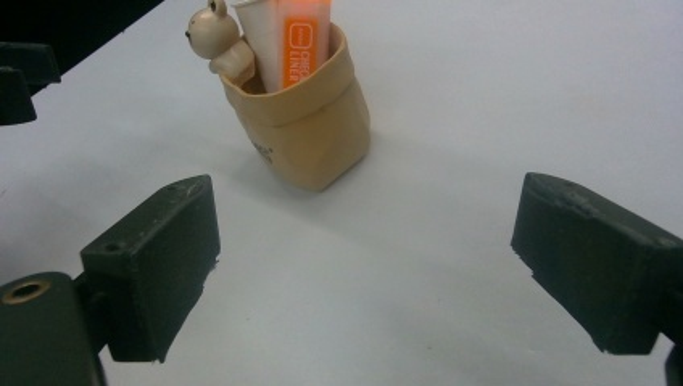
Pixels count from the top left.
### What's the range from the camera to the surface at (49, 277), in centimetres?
6.3

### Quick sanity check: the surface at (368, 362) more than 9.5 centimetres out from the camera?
Yes

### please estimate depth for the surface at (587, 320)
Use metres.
0.074

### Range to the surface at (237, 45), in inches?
7.2

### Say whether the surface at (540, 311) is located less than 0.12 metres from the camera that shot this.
No

